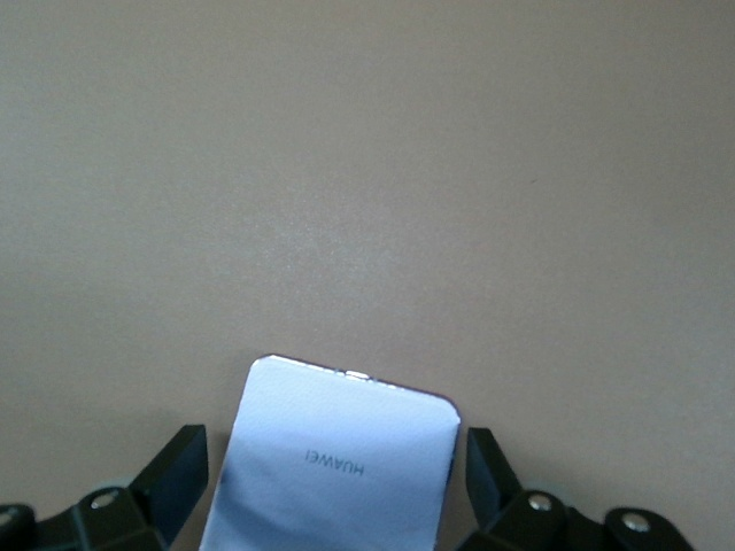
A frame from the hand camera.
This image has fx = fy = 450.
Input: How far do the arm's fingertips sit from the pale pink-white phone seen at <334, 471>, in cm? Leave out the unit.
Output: 1.5
